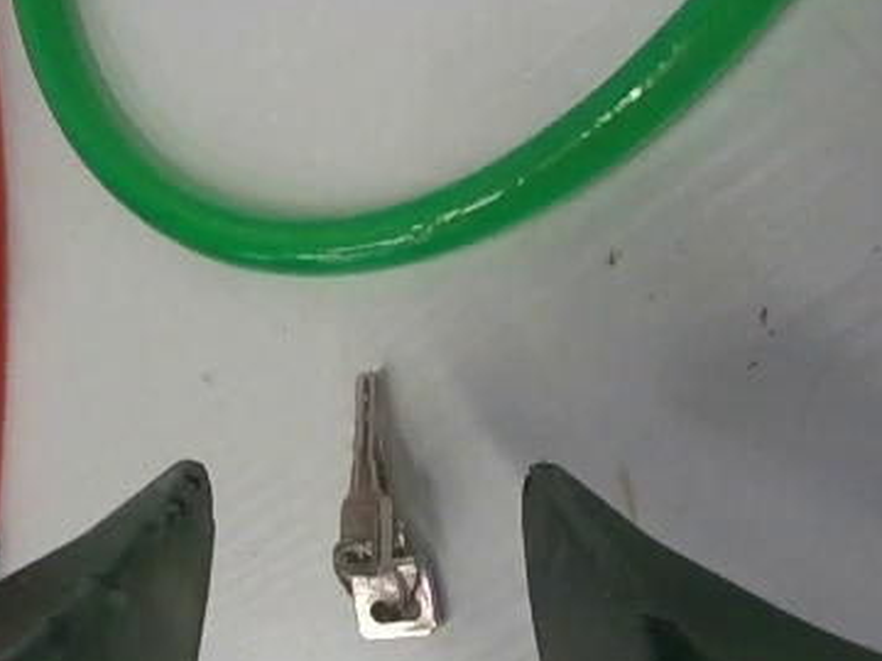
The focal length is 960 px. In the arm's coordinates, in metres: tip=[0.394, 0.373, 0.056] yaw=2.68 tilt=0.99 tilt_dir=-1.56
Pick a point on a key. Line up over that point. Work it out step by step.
Key: at (380, 539)
Where the gripper would land: (481, 456)
Error right in the picture ≈ -0.017 m
Error up in the picture ≈ -0.017 m
Picture right, in the arm's axes = (cos(yaw), sin(yaw)) = (cos(2.68), sin(2.68)) = (-0.895, 0.445)
Picture up, in the arm's axes = (-sin(yaw), cos(yaw)) = (-0.445, -0.895)
Move = error right × picture right + error up × picture up = -0.017 × (-0.895, 0.445) + (-0.017) × (-0.445, -0.895) = (0.023, 0.008) m
Goal = tip + move = (0.394, 0.373) + (0.023, 0.008) = (0.417, 0.381) m
Length of the move = √(0.023² + 0.008²) = 0.024 m
Lined up before the move (within 0.02 m)? 0.024 ≥ 0.02, so no
